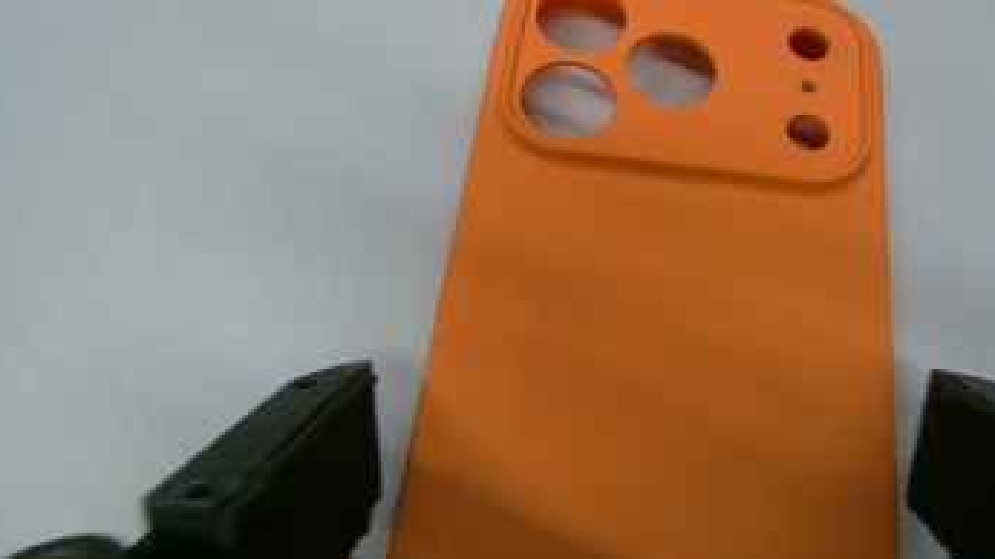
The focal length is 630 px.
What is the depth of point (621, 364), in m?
0.086
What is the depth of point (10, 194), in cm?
11.8
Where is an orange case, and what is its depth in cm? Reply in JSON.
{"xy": [644, 540], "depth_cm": 8.0}
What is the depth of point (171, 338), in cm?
11.0
